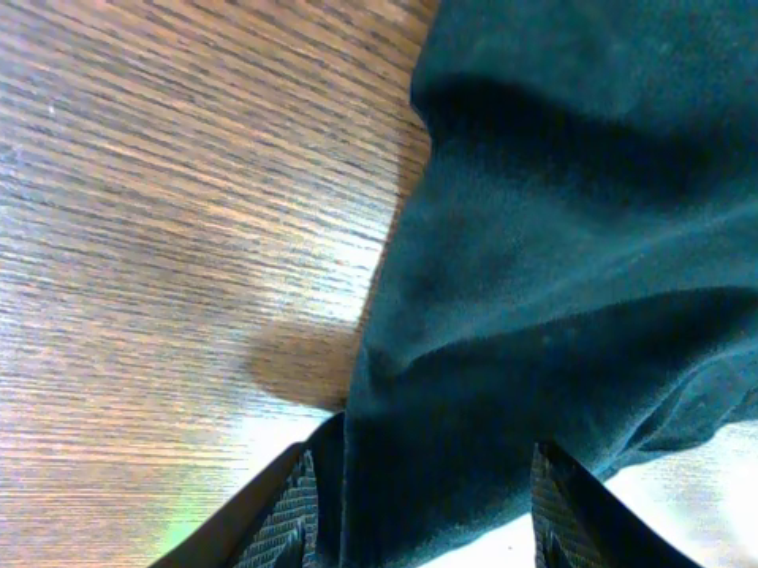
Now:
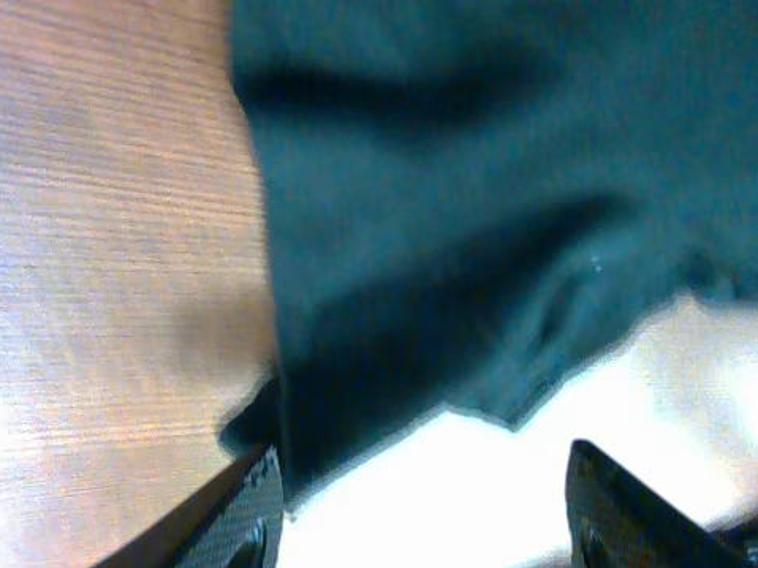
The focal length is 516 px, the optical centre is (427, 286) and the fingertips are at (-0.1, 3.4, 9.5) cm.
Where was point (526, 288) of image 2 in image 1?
[647, 382]
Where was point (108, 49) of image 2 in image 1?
[269, 15]
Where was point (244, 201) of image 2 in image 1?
[366, 221]
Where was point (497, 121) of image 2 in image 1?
[701, 195]
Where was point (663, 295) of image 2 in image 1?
out of view
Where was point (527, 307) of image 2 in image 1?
[642, 403]
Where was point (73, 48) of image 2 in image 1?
[226, 6]
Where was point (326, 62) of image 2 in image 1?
[538, 78]
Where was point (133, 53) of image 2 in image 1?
[299, 25]
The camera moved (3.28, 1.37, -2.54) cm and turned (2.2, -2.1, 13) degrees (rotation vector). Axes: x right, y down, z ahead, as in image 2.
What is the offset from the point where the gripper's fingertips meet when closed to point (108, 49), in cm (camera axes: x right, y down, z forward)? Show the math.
Same point in image 1: (269, 15)
Lens distortion: small
With the camera's turn undone = (269, 15) rotated by (-2.2, 2.1, -13) degrees = (239, 82)
Shift in x = 239 - 108 = 131 px
Pixels from centre = 239 - 427 = -188 px
Depth = (focal length * move right - pixels from centre * move ahead) / shift = (516 * 3.28 - (-188) * (-2.54)) / 131 = (1692.48 - 477.52) / 131 = 1214.96 / 131 = 9.3 cm
Right of the camera = (x - centre x) * depth / focal length = (108 - 427) * 9.3 / 516 = -5.7 cm
Down from the camera = (y - centre y) * depth / focal length = (49 - 286) * 9.3 / 516 = -4.3 cm
From the fingertips = (right, down, depth) - fingertips = (-5.7, -4.3, 9.3) - (-0.1, 3.4, 9.5) = (-5.6, -7.7, -0.2) cm
Between the fingers? no
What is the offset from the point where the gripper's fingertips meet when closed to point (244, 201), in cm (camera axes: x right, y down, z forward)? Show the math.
Same point in image 1: (366, 221)
Lens distortion: small
With the camera's turn undone = (366, 221) rotated by (-2.2, 2.1, -13) degrees = (374, 254)
Shift in x = 374 - 244 = 130 px
Pixels from centre = 374 - 427 = -53 px
Depth = (focal length * move right - pixels from centre * move ahead) / shift = (516 * 3.28 - (-53) * (-2.54)) / 130 = (1692.48 - 134.62) / 130 = 1557.86 / 130 = 12.0 cm
Right of the camera = (x - centre x) * depth / focal length = (244 - 427) * 12.0 / 516 = -4.3 cm
Down from the camera = (y - centre y) * depth / focal length = (201 - 286) * 12.0 / 516 = -2.0 cm
From the fingertips = (right, down, depth) - fingertips = (-4.3, -2.0, 12.0) - (-0.1, 3.4, 9.5) = (-4.2, -5.4, 2.5) cm
Between the fingers? no
